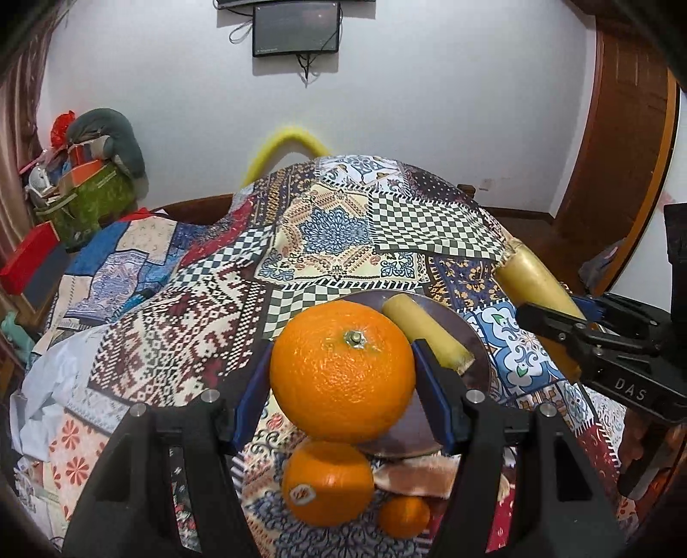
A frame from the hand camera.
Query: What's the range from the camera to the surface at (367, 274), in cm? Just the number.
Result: 36.3
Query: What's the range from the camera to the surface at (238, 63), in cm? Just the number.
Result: 87.6
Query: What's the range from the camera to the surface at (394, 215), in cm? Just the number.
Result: 49.0
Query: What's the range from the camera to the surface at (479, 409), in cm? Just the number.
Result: 6.6
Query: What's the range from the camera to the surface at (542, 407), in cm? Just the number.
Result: 6.1
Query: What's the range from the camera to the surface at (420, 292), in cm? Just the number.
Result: 34.5
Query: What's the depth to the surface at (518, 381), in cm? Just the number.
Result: 21.8
